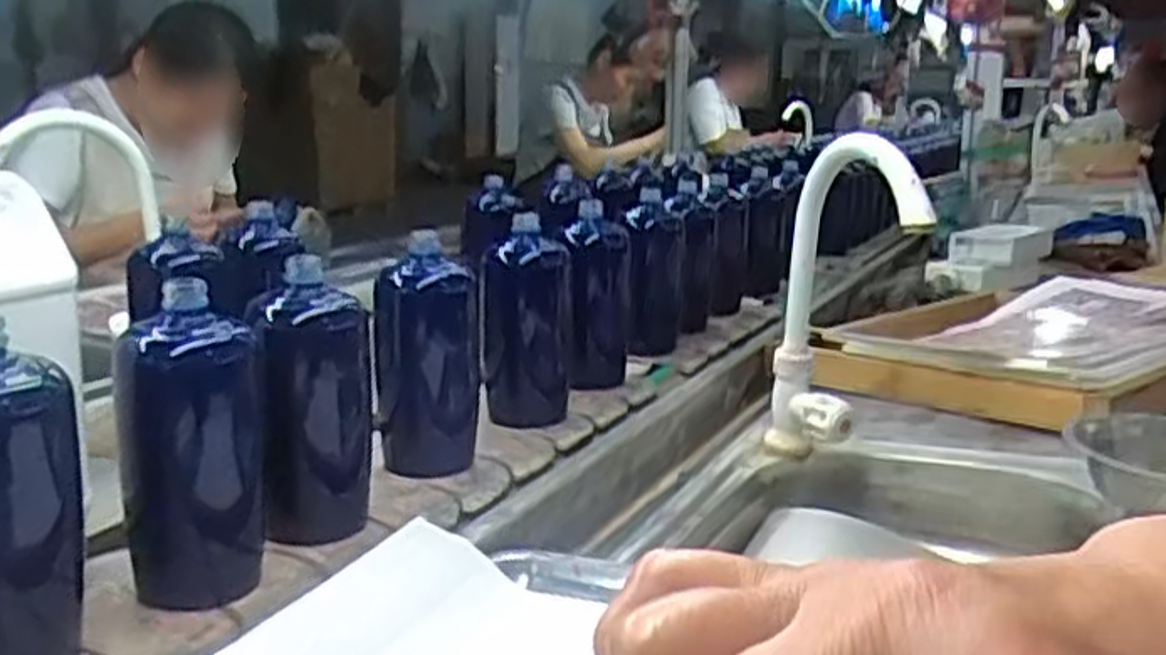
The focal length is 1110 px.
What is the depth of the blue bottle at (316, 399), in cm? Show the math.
Edge pixels: (301, 253), (328, 544)
Real size ≈ 20.3 cm
Apparent size = √((328 − 301)² + (544 − 253)²) = 292 px
Distance = focal length × real size / apparent size = 1110 × 20.3 / 292 = 77.2 cm
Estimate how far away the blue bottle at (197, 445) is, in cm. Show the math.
Edge pixels: (184, 277), (192, 611)
Real size ≈ 20.8 cm
Apparent size = √((192 − 184)² + (611 − 277)²) = 334 px
Distance = focal length × real size / apparent size = 1110 × 20.8 / 334 = 69.1 cm
